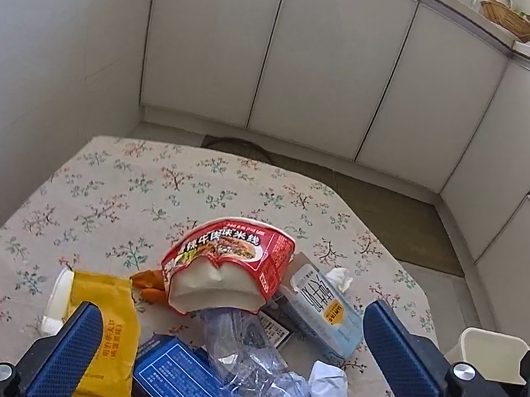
In this photo, the way the red noodle cup must go, left or right, to reach the yellow packet is left.
The way the yellow packet must go, vertically in the frame, to land at the red noodle cup is up.
